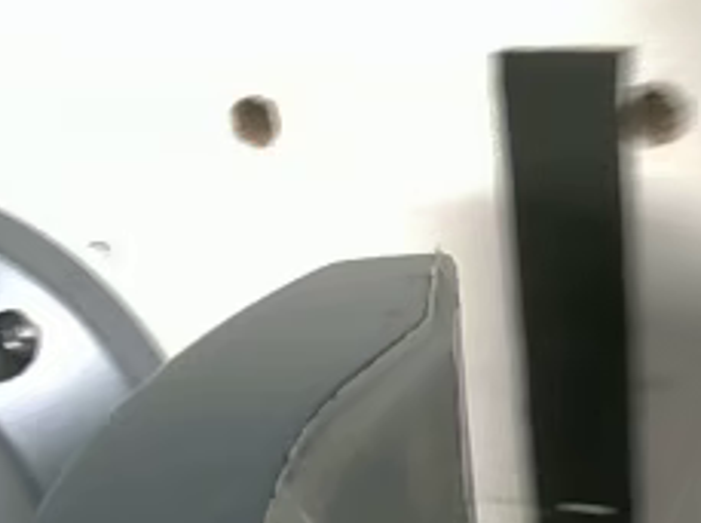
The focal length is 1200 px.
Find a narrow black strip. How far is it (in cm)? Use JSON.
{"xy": [558, 93], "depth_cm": 17.7}
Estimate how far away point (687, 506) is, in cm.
20.6
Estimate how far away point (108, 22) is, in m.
0.192
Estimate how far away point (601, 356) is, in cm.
19.6
